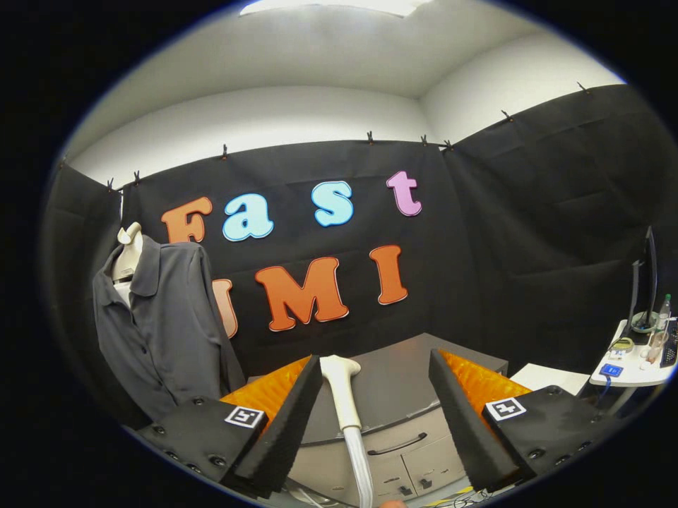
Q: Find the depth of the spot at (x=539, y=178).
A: about 88.0 centimetres
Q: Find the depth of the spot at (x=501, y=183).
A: about 116.1 centimetres
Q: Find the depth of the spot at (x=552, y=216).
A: about 86.0 centimetres
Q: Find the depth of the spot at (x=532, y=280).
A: about 103.5 centimetres
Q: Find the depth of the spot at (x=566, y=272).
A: about 81.1 centimetres
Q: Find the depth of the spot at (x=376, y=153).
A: about 132.9 centimetres
